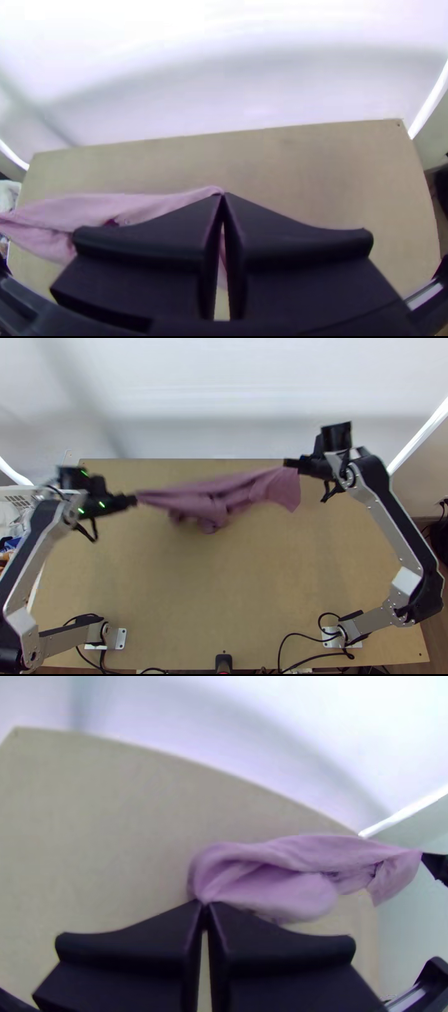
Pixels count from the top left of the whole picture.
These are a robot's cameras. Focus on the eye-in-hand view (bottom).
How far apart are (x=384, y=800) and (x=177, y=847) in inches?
35.54

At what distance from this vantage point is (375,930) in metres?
0.617

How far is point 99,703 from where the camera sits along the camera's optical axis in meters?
0.322

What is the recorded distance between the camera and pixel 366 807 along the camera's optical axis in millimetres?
799

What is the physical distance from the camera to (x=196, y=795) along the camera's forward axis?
0.394 meters

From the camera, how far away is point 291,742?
0.489 m

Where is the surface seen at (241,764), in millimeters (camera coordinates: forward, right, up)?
(556, 51, 217)

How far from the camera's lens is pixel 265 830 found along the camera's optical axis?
455 mm

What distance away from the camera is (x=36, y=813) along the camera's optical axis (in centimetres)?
22.3

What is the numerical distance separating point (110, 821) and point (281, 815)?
0.384 meters

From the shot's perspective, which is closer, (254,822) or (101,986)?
(101,986)

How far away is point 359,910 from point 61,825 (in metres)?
0.799

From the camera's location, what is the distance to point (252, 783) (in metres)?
0.498

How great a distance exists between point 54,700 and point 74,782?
23.9 centimetres

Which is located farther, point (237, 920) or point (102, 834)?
point (102, 834)

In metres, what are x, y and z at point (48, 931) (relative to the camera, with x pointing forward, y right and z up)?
(0.183, -0.214, -0.109)

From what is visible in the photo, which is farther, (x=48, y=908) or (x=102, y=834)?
(x=102, y=834)
